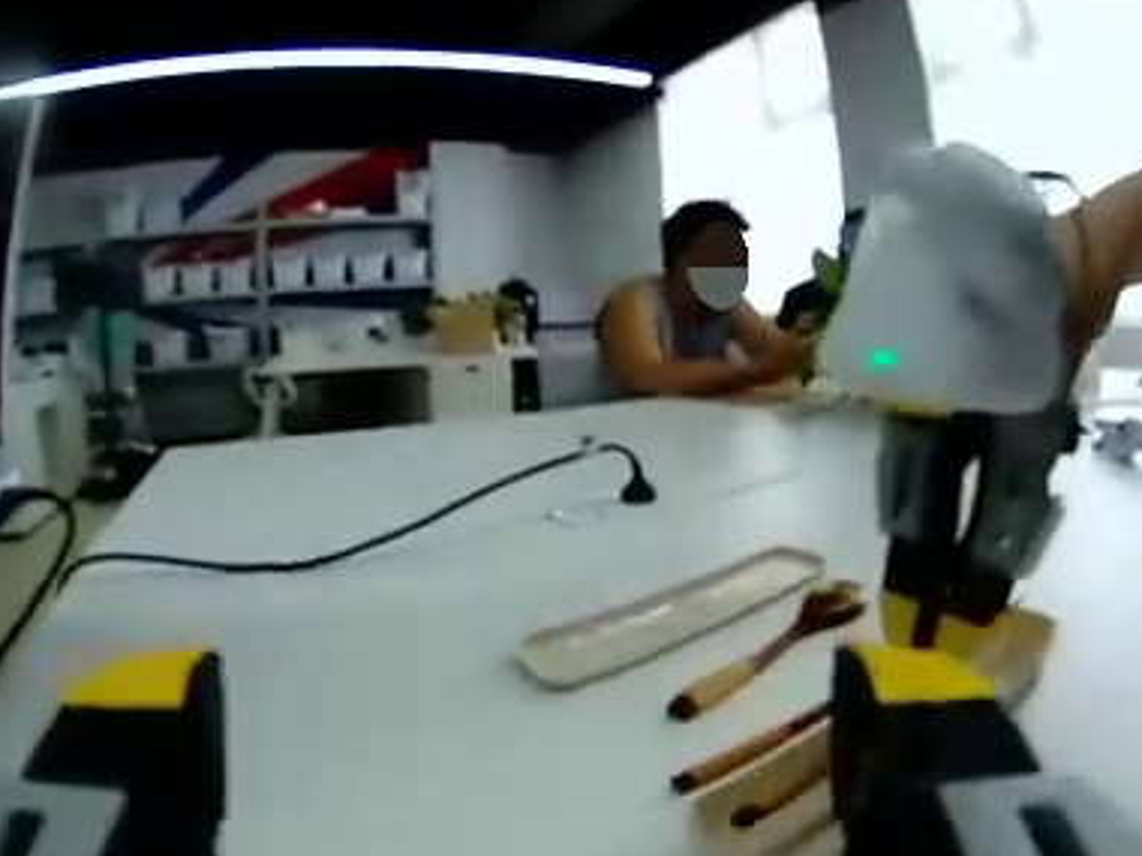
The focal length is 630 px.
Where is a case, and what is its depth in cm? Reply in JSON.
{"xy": [758, 845], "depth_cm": 17.0}
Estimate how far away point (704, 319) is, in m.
1.459
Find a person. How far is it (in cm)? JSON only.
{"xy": [686, 310], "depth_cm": 146.2}
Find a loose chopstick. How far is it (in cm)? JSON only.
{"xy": [752, 746], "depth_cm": 22.8}
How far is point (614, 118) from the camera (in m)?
4.818
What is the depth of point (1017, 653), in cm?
24.5
